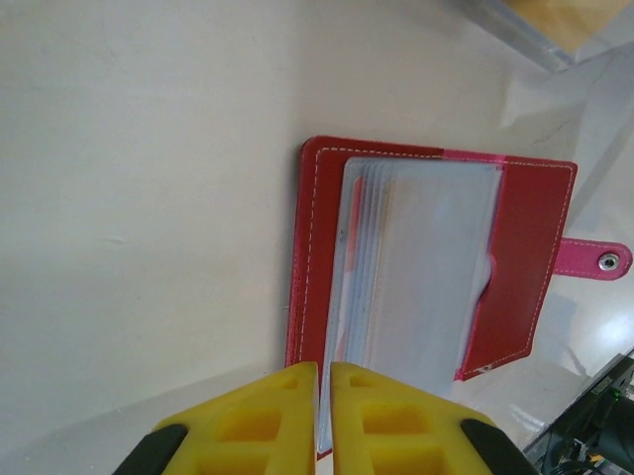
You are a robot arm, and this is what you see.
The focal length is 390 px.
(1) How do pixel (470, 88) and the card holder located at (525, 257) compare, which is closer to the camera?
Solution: Pixel (470, 88).
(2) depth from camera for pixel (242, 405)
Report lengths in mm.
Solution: 71 mm.
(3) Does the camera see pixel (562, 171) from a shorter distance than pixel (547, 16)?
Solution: Nope.
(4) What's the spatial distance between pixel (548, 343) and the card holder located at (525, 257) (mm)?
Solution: 114 mm.
